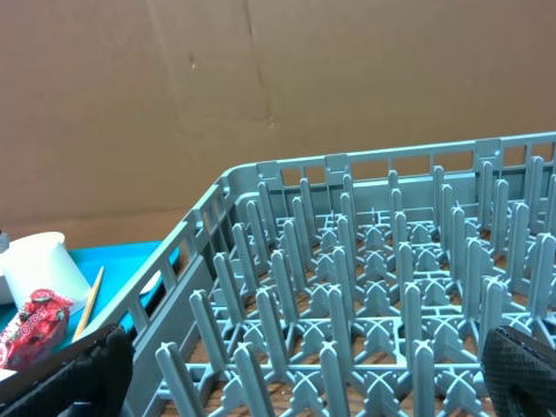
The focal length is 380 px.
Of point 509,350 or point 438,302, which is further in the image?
point 438,302

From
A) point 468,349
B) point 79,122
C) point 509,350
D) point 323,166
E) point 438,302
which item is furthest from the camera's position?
point 79,122

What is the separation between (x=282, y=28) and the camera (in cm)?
52.7

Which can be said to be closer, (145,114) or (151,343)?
(151,343)

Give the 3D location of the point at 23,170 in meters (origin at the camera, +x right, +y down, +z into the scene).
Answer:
(-0.464, -0.069, 0.721)

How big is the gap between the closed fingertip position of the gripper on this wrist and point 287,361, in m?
0.20

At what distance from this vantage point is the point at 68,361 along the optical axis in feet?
0.25

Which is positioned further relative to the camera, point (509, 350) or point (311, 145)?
point (311, 145)

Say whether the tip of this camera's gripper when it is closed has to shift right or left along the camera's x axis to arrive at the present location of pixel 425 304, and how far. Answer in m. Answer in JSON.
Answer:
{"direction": "right", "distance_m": 0.130}

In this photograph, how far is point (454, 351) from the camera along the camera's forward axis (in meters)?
0.28

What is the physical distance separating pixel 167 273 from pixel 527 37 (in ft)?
1.74

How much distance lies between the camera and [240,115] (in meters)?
0.59

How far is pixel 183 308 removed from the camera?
347mm

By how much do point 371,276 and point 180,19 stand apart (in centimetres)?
44.9

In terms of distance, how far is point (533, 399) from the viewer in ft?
0.24

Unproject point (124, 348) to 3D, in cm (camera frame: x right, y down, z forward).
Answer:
(-3.8, 3.4, 9.5)

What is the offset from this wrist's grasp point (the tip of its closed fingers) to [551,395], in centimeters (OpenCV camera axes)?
(4.4, 0.1, -2.9)

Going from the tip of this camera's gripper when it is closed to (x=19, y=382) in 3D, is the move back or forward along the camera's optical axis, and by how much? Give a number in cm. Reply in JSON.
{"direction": "back", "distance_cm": 2.8}

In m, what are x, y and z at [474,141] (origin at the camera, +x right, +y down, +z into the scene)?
(0.231, -0.078, 0.423)

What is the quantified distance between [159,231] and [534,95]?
0.60 m

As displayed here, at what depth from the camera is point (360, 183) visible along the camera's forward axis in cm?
48.3

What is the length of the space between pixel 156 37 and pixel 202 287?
396mm

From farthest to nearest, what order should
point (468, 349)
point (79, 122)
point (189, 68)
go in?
1. point (79, 122)
2. point (189, 68)
3. point (468, 349)

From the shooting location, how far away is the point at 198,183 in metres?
0.66

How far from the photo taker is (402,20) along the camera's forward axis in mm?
492

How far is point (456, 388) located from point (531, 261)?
0.18m

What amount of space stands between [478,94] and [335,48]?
215 mm
